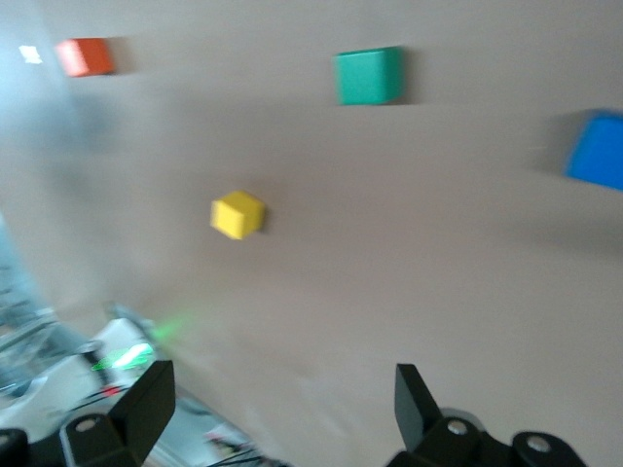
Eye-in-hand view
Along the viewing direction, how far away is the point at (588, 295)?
0.375 m
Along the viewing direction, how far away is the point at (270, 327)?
0.671 m
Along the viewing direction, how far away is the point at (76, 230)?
0.933 m
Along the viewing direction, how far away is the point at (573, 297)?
0.383 m
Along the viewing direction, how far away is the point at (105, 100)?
0.656 m
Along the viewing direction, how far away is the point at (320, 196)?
0.499 m
